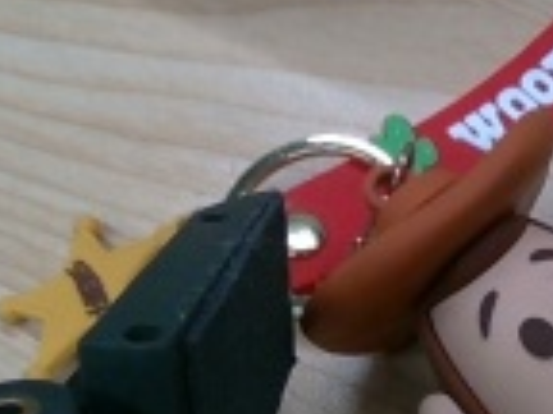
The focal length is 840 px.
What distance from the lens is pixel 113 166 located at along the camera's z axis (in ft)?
0.496

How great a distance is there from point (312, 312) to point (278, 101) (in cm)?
7.0

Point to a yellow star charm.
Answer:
(86,289)

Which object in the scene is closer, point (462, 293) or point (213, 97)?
point (462, 293)

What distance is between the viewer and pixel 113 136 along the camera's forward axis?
6.11 inches

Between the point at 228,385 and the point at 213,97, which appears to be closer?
the point at 228,385

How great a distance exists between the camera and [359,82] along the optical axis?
0.148 meters

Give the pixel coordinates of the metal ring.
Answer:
(312, 162)

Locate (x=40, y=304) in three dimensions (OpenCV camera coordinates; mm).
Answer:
(-34, 15, 134)

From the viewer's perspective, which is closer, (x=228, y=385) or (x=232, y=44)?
(x=228, y=385)

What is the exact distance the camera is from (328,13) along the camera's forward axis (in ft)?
0.525

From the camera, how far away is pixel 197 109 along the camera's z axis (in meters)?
0.154

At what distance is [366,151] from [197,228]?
5.1cm

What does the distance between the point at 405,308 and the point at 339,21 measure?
7.7 centimetres

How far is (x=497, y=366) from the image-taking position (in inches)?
3.51

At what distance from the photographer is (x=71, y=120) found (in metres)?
0.160

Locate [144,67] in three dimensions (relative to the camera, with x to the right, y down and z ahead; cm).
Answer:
(-2.3, -2.6, 16.3)

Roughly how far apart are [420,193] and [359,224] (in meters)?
0.023

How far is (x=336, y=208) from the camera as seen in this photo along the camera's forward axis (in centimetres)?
12.6
